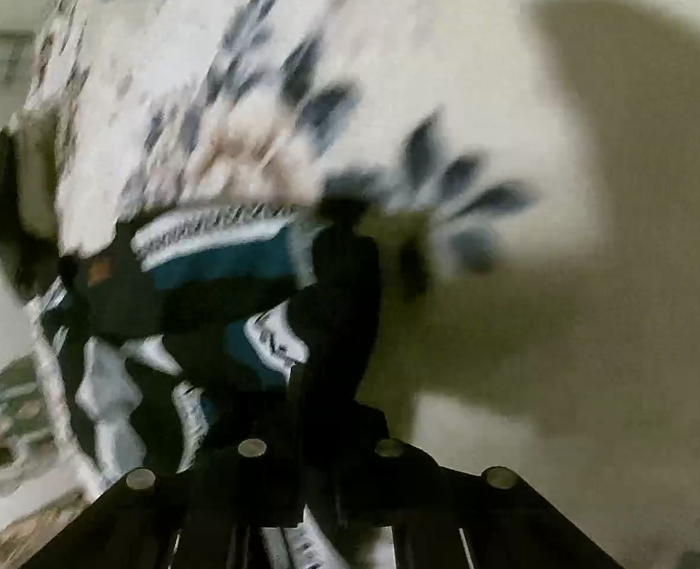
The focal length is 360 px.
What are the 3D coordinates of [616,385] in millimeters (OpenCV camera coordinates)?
(81, 30, 85)

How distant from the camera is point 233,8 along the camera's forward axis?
145 millimetres

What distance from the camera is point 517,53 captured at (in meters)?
0.085

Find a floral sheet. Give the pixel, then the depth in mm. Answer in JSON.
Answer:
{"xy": [440, 0], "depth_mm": 92}

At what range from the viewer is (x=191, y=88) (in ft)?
0.565

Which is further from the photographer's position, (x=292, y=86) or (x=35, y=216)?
(x=35, y=216)

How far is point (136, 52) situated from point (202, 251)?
0.194m

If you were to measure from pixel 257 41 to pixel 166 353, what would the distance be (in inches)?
7.19

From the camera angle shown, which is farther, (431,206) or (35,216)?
(35,216)

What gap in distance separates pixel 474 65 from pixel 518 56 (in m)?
0.015

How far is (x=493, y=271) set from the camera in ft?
0.340

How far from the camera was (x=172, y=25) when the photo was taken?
17.7 cm

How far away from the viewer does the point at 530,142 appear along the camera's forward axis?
90 millimetres

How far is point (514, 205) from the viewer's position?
0.097 m

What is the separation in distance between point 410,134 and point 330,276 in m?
0.055

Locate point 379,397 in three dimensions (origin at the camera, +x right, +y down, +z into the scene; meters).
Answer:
(0.012, 0.043, 0.134)

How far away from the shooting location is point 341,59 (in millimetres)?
119

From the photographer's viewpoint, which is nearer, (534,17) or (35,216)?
(534,17)
